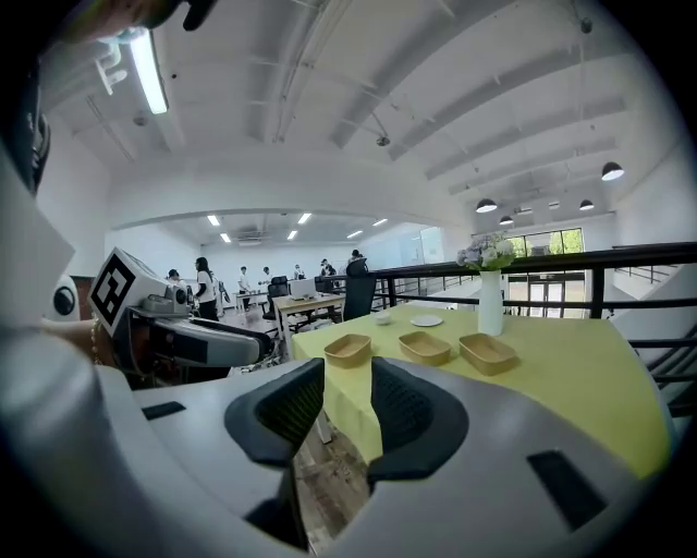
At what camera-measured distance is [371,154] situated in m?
3.103

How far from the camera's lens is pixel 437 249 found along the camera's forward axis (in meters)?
5.026

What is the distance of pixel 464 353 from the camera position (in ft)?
1.266

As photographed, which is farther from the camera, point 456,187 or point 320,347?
point 456,187

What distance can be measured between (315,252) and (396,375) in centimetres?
571.6

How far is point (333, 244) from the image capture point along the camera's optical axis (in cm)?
572.7

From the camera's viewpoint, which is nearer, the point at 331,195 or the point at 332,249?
the point at 331,195

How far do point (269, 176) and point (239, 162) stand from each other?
54.4cm

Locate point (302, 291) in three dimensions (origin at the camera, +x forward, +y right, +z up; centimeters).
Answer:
(204.4, -57.9, -19.8)

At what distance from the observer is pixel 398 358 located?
47.1 cm

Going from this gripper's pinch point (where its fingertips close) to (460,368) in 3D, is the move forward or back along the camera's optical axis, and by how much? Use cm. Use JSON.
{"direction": "forward", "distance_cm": 24.3}

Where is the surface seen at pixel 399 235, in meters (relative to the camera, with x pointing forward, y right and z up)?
(5.672, 1.847, 1.439)

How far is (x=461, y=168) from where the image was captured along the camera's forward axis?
3219 mm

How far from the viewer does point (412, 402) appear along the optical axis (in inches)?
2.52

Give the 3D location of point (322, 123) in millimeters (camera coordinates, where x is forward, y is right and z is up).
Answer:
(2151, -414, 2546)

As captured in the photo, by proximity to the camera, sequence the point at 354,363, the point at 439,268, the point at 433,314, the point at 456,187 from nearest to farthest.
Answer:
the point at 354,363 → the point at 433,314 → the point at 439,268 → the point at 456,187

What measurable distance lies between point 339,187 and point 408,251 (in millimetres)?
3613

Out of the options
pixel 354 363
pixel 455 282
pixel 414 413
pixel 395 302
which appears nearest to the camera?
pixel 414 413

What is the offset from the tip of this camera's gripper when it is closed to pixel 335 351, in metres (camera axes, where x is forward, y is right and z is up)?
(0.435, -0.034, -0.210)

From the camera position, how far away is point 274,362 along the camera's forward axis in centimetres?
174.0

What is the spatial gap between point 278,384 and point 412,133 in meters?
4.182

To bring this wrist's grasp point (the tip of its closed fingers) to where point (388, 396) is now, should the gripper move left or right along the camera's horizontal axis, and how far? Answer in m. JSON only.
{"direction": "right", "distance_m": 0.030}

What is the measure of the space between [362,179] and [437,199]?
269.4 cm

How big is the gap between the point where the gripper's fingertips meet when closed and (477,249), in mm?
593

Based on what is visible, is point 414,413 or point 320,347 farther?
point 320,347

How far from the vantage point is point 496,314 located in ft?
1.481

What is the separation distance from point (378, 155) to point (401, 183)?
88.4 cm
